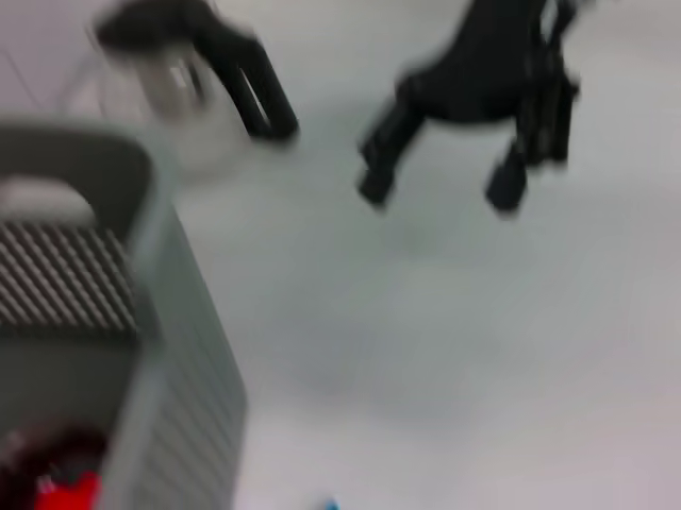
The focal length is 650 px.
From where this photo was taken, how far away is point (284, 44)?
Options: 23.9 inches | 40.3 inches
Answer: 23.9 inches
camera to point (483, 393) longer than camera to point (625, 147)?
Options: No | Yes
Answer: No
From where this photo was taken, how far away is point (50, 338)?
Options: 9.7 inches | 16.3 inches | 3.4 inches | 5.7 inches
Answer: 16.3 inches
is point (93, 260) behind point (448, 30) depth-wise
Options: No | Yes
Answer: No
what is distance of point (160, 402) to the camera
Options: 20.5 inches | 9.4 inches
Answer: 9.4 inches
Point (284, 44) from point (483, 393), distance?
Options: 53.2 inches | 28.4 inches | 15.2 inches
Answer: 15.2 inches
